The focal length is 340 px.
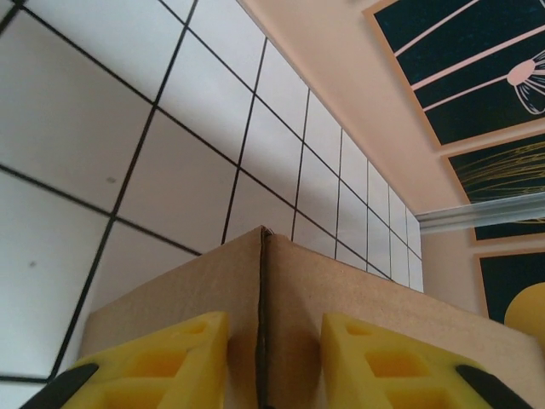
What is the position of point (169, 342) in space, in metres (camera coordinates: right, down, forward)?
(-0.022, 0.030, 0.073)

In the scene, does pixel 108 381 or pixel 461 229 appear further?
pixel 461 229

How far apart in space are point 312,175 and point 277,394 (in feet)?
1.258

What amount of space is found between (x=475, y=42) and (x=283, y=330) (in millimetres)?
505

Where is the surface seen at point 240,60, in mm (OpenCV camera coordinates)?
(-34, -161, 372)

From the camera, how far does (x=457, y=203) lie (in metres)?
0.794

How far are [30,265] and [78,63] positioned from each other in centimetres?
13.7

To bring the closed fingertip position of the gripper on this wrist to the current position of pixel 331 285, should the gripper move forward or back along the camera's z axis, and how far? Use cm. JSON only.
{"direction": "forward", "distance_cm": 2.0}

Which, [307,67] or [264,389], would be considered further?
[307,67]

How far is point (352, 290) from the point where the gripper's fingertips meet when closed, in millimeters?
39

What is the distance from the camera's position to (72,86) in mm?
222

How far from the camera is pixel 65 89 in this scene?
21.8 cm

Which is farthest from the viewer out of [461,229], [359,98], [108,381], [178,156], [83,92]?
[461,229]

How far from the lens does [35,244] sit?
0.619 ft

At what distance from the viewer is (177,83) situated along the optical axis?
0.294 meters

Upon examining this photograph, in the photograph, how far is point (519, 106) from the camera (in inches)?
20.61

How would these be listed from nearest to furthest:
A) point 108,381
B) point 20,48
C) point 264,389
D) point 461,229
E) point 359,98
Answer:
point 108,381 < point 264,389 < point 20,48 < point 359,98 < point 461,229

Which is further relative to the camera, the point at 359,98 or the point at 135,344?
the point at 359,98

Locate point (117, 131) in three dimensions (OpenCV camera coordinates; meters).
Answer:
(-0.111, -0.054, 0.241)

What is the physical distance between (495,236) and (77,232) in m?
0.849

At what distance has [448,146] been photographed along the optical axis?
624 mm

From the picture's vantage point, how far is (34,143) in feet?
0.649

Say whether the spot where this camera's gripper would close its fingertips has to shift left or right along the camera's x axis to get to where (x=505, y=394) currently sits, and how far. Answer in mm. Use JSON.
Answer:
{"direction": "right", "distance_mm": 38}

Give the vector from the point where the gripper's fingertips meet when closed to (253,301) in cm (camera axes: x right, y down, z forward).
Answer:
(-0.6, -0.7, 0.2)

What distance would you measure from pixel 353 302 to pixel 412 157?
61.6 cm

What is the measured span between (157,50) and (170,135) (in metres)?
0.075

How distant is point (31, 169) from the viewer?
0.194 meters
